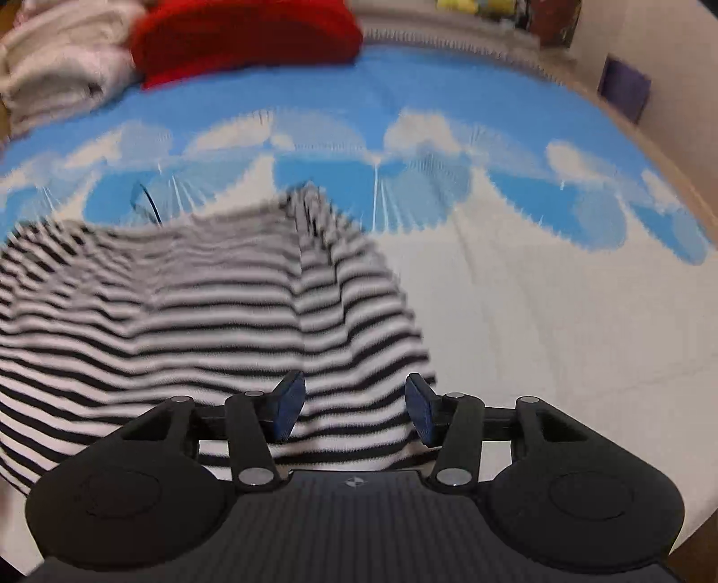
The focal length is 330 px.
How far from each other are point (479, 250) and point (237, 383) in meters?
0.26

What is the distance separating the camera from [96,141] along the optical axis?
1.489 ft

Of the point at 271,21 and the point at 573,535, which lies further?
the point at 271,21

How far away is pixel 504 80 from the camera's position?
0.73m

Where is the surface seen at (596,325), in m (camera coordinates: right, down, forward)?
(0.255, 0.024, 0.289)

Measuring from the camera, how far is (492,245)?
1.107ft

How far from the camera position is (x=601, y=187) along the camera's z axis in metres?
0.46

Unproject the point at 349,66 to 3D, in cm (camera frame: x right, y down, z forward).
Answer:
(-1.7, -57.8, 66.7)

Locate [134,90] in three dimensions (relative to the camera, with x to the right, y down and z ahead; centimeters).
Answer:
(-59.5, -57.2, 61.2)

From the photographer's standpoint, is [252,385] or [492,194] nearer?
[252,385]

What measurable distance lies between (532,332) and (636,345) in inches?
6.09

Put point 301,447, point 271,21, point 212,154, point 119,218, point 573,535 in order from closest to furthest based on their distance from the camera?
point 573,535
point 301,447
point 119,218
point 212,154
point 271,21

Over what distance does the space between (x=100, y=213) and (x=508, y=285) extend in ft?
1.66

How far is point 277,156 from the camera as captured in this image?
16.29 inches

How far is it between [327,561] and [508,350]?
0.27m

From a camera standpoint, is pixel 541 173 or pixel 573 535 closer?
pixel 573 535

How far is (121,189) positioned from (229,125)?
207mm

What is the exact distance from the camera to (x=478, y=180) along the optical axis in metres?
0.41

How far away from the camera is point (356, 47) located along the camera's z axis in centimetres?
64.3

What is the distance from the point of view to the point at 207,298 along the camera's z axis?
227 millimetres

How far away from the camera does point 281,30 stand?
1.814ft

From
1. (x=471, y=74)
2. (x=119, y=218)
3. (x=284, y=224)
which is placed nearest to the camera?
(x=284, y=224)

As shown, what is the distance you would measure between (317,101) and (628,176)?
0.67 meters
